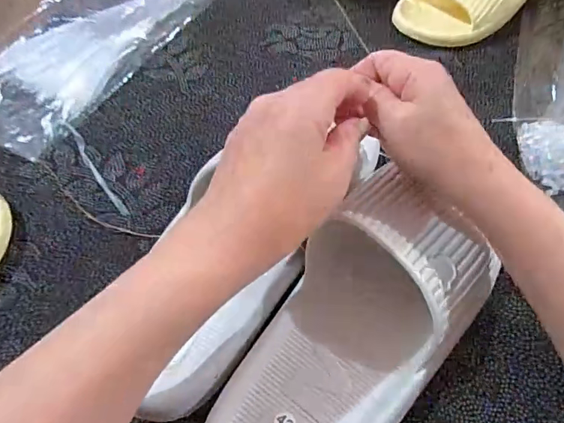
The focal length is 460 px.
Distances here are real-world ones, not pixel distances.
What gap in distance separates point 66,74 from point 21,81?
0.04m

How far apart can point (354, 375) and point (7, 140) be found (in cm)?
35.6

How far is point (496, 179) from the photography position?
0.25 metres

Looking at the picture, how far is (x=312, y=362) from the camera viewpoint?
0.30 metres

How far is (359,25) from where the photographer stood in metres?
0.49

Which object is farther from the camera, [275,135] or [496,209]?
[496,209]

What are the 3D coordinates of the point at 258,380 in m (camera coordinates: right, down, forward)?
(-0.013, 0.104, 0.294)

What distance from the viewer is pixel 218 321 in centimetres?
30.6

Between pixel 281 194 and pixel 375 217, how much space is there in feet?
0.27

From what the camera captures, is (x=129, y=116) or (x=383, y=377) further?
(x=129, y=116)

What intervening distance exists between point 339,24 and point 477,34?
148mm

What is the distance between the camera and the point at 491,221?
0.850 feet

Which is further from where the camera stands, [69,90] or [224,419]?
[69,90]

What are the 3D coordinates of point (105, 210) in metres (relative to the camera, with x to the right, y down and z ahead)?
(-0.139, -0.001, 0.395)

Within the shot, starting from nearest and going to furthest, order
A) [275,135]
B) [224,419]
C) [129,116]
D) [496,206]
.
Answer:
[275,135], [496,206], [224,419], [129,116]

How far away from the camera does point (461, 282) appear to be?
281 mm

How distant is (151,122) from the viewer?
445 mm

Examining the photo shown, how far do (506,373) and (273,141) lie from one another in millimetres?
218

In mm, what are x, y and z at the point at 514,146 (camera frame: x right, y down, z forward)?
(202, -56, 378)

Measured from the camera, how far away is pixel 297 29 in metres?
0.50

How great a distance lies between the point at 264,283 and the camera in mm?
314

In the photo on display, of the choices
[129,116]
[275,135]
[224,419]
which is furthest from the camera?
[129,116]

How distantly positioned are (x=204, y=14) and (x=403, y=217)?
360 mm
